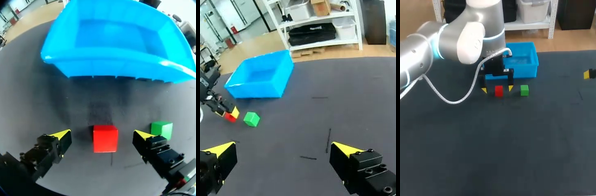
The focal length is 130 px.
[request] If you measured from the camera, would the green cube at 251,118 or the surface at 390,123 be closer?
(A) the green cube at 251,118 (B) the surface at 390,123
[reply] B
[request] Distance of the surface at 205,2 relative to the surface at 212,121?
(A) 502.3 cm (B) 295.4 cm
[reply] A
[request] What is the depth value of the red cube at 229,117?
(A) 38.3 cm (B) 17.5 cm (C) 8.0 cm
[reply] A
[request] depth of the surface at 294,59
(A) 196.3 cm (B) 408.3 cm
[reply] A
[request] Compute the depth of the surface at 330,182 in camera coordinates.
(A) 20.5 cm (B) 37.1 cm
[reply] A
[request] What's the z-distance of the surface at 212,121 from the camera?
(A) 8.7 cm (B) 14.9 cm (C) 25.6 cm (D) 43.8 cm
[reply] D
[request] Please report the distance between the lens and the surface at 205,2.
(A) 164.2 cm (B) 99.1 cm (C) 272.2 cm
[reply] C
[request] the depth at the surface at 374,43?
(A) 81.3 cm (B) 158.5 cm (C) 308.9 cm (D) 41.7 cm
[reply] B
